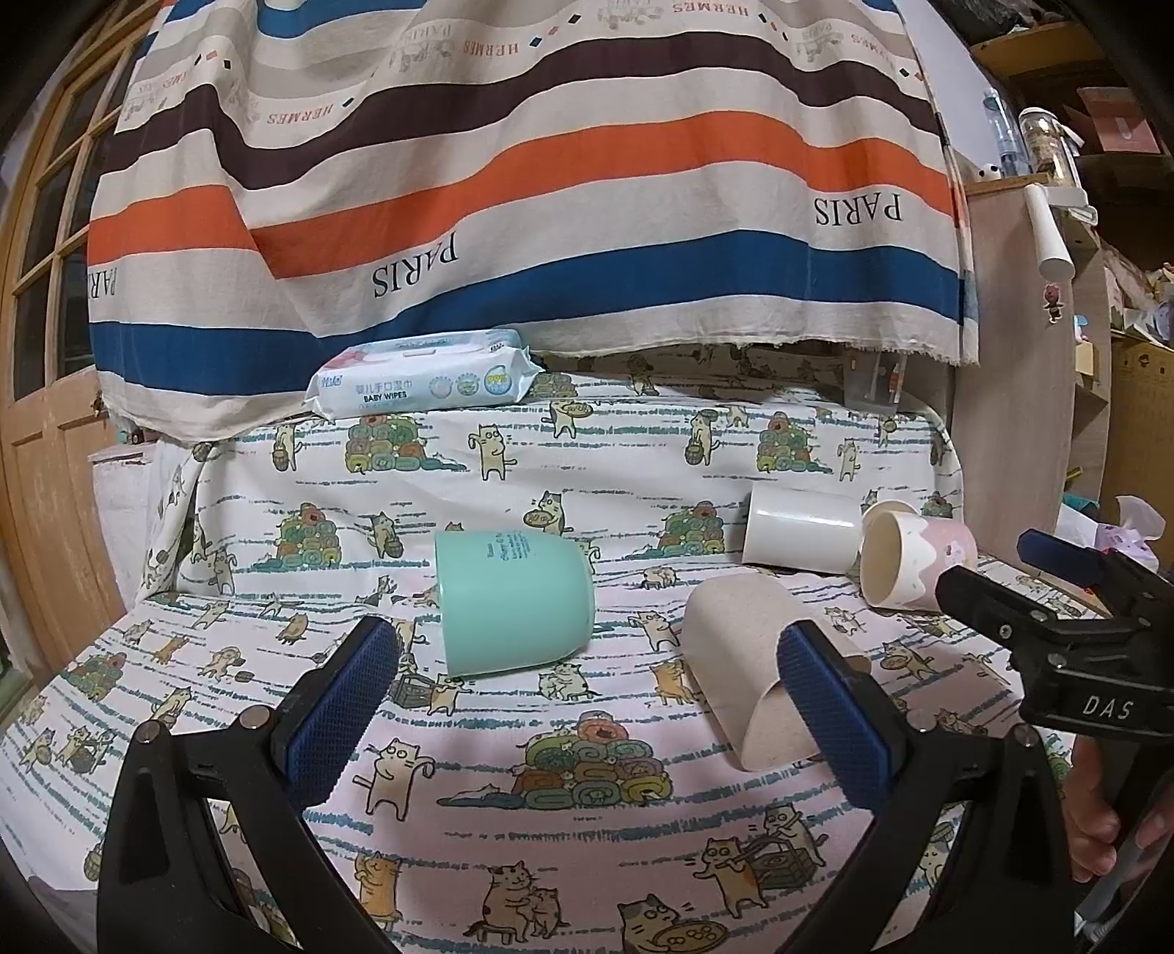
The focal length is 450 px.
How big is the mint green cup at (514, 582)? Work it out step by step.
True span: about 8.3 cm
Endpoints: (509, 531), (523, 668)
Apparent span = sqrt((523 - 509)^2 + (668 - 531)^2) = 138 px
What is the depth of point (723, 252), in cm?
37.1
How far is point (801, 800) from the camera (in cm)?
16.0
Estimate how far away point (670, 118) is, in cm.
34.1
